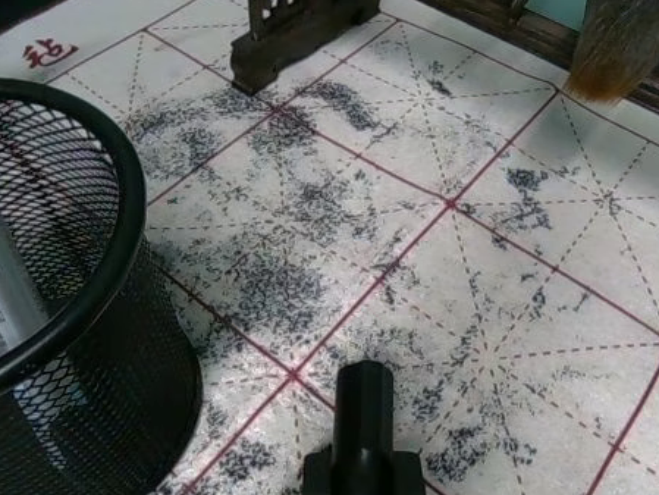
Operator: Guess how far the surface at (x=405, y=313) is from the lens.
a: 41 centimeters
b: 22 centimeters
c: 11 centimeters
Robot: b: 22 centimeters
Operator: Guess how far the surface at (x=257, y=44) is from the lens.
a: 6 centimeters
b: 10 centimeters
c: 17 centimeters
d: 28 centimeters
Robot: d: 28 centimeters
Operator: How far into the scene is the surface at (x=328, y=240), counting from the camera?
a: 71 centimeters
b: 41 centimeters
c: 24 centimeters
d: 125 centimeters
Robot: c: 24 centimeters
